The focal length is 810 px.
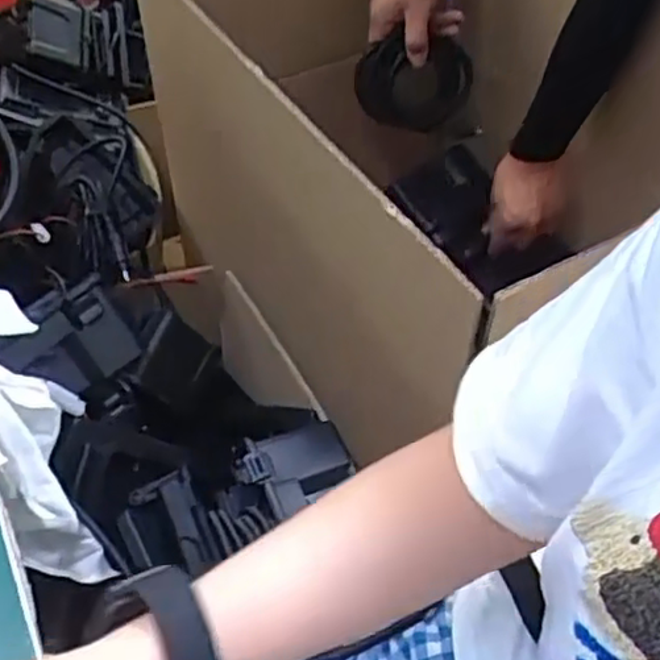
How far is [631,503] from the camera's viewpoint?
0.320 metres

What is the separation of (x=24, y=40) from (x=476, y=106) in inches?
21.98

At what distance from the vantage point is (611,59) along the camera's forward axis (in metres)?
0.865

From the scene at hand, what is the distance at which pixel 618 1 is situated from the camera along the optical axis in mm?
824

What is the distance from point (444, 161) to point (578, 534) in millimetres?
742

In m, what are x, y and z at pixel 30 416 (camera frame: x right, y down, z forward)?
(-0.209, 0.061, 0.566)

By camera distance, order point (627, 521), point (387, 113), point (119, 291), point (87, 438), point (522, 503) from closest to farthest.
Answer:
point (627, 521)
point (522, 503)
point (87, 438)
point (119, 291)
point (387, 113)

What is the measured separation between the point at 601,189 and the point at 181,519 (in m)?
0.630

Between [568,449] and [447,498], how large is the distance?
0.254 ft

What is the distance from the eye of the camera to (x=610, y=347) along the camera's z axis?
1.114 ft

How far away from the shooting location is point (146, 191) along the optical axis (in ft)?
3.102

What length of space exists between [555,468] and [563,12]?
82.6 centimetres

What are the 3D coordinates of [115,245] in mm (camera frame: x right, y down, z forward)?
(-211, -83, 796)

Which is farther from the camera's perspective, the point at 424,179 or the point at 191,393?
the point at 424,179

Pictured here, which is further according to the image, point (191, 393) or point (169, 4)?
point (169, 4)

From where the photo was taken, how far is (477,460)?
1.328ft

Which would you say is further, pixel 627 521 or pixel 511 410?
pixel 511 410

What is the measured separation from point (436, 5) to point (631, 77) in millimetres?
239

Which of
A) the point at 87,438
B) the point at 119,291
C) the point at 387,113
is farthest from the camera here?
the point at 387,113

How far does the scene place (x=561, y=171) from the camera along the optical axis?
0.942 m

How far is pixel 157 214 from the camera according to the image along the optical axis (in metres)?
0.946

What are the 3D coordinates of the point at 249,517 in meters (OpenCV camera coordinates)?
(-0.061, 0.141, 0.610)

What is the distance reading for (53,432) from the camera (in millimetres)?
581
